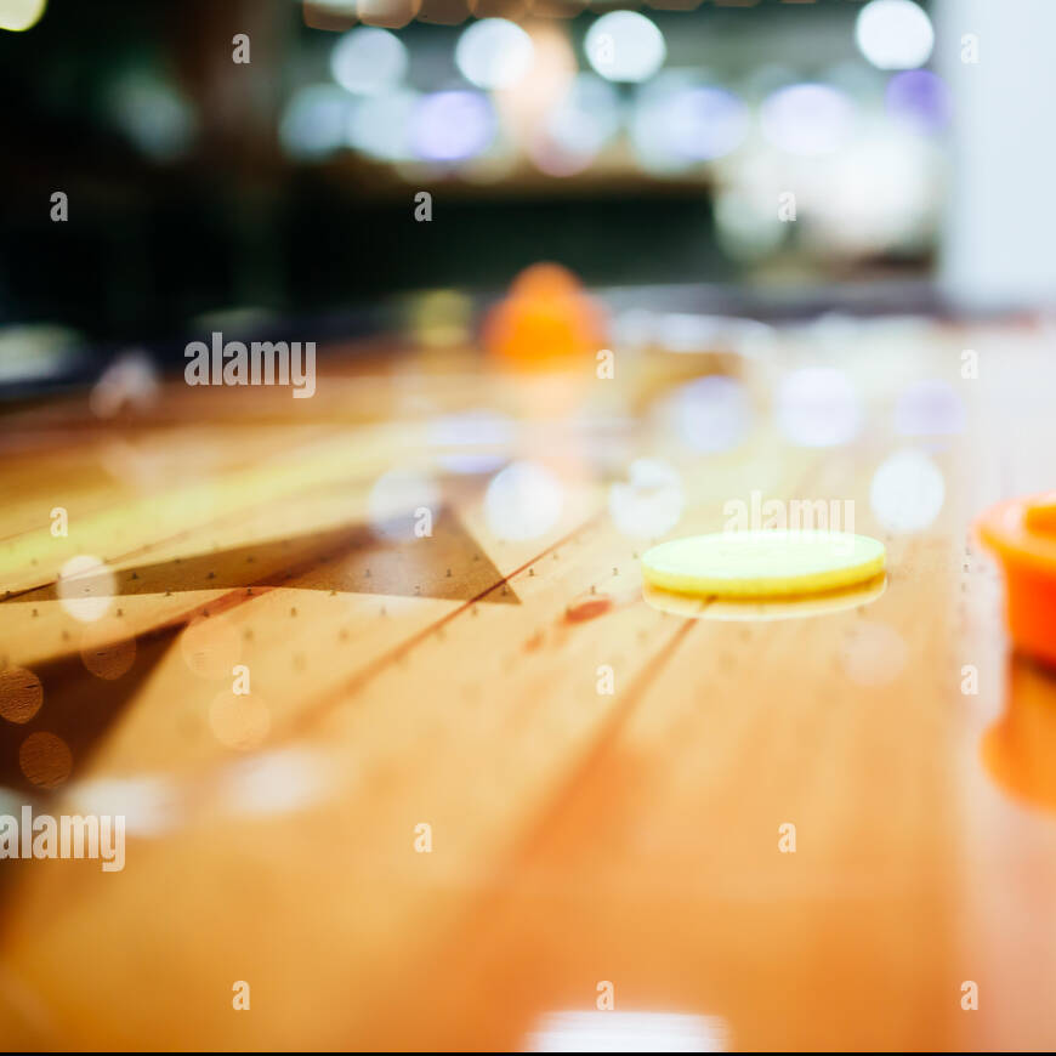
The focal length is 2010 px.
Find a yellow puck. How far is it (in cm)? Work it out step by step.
Location: (764, 563)
Endpoints: (641, 567), (884, 557)
Span in the image = √((884 - 641)² + (567 - 557)²) = 243 px
Physical span ≈ 6.4 cm
Depth = focal length × physical span / span in the image = 2010 × 6.4 / 243 = 52.9 cm
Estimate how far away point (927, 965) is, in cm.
34.6
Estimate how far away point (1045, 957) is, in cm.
34.8
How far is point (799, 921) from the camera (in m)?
0.357
